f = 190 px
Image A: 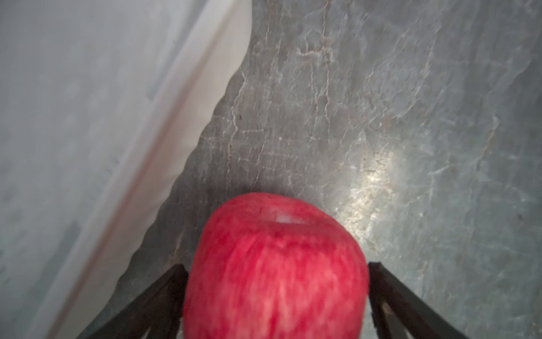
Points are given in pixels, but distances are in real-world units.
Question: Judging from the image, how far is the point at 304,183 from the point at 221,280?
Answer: I get 75 mm.

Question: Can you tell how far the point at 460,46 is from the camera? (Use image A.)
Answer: Depth: 119 mm.

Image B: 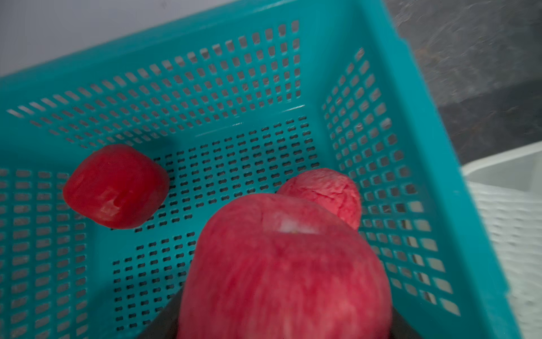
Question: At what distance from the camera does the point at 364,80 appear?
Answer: Around 138 mm.

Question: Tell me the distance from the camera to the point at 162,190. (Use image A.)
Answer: It's roughly 118 mm from the lens.

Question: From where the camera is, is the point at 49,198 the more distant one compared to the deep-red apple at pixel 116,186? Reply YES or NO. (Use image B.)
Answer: YES

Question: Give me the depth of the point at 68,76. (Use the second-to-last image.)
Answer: 110 mm from the camera.

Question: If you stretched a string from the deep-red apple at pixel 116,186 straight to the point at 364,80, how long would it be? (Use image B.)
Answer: Somewhere around 214 mm.

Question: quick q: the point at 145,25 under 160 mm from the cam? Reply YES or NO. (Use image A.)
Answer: YES

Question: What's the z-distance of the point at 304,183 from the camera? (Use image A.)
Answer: Looks like 120 mm.

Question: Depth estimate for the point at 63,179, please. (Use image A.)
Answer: Its depth is about 113 mm.

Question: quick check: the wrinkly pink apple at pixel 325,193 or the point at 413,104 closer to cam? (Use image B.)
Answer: Closer: the point at 413,104

